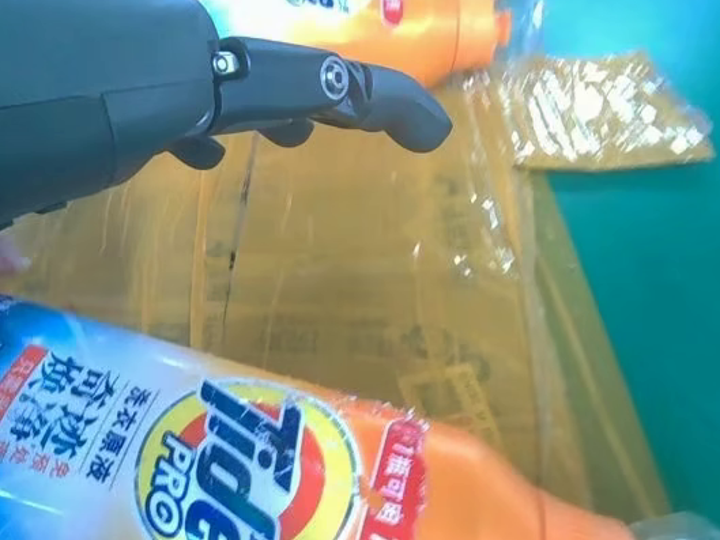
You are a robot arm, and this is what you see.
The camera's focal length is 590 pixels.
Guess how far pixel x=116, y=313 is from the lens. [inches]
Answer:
~11.5 inches.
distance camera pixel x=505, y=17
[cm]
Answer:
~39.8 centimeters.
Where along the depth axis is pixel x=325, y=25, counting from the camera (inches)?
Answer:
~14.4 inches.
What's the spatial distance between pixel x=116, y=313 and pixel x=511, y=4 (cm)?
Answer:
~31.7 centimeters.
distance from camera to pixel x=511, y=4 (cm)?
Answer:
~39.8 centimeters.
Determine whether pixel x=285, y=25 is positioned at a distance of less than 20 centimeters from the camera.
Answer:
No.
